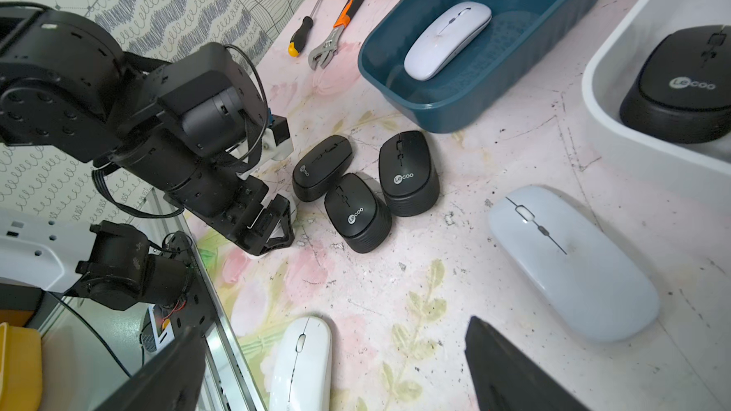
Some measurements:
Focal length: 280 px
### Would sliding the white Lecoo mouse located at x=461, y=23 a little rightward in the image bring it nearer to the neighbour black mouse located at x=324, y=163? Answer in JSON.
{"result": "no"}

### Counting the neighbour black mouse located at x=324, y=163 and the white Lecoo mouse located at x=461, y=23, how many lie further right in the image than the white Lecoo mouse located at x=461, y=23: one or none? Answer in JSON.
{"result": "none"}

